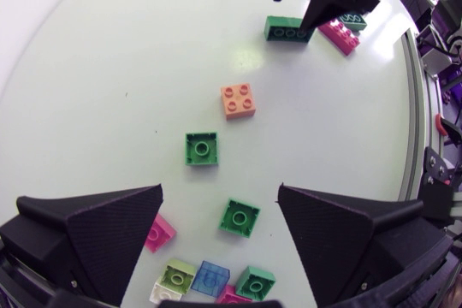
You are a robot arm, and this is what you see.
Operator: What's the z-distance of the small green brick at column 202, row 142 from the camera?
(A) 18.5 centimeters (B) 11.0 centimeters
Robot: (A)
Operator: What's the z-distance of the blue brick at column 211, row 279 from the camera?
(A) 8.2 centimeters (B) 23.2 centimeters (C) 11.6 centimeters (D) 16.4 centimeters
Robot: (D)
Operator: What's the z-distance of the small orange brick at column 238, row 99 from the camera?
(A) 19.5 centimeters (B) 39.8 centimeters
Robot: (A)
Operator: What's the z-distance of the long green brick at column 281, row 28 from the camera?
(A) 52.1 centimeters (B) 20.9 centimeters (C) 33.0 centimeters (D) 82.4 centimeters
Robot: (B)
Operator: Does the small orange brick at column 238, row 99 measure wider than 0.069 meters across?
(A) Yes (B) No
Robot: (B)
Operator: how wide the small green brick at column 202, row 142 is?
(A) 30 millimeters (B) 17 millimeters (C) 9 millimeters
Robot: (A)
